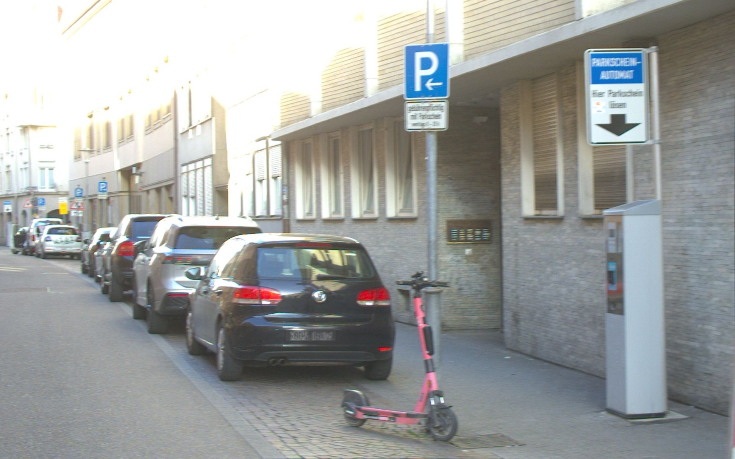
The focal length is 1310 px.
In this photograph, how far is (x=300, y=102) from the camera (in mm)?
24588

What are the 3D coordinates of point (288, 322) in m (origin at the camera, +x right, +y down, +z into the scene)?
(-0.73, 0.93, 12.55)

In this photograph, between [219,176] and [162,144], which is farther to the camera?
[162,144]

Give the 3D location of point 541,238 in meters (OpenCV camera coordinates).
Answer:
(1.94, 0.15, 14.46)

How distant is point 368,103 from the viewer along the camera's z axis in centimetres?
1890

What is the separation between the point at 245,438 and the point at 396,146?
35.3ft

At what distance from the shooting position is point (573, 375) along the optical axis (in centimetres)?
1323

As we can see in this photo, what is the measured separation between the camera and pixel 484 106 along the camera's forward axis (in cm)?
1756

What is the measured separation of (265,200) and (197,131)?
11.1 m

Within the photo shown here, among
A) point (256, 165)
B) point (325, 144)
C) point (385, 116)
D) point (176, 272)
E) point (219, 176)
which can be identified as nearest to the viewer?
point (176, 272)

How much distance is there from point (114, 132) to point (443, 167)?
4986cm

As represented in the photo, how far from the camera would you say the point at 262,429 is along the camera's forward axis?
10.1 meters

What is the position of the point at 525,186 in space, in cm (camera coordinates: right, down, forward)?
(182, -44, 1496)

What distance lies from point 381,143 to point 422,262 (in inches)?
127

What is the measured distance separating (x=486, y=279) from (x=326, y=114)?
5014 mm

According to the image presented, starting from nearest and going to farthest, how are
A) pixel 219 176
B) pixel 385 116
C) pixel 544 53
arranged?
pixel 544 53
pixel 385 116
pixel 219 176

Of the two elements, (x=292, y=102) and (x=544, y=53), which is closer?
(x=544, y=53)

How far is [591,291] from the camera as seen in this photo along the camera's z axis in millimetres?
13011

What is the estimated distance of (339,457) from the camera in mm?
9013

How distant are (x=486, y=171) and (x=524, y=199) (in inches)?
109

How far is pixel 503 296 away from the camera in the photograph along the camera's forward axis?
1785 cm

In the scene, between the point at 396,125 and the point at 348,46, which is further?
the point at 348,46

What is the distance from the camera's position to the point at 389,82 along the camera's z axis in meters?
18.1
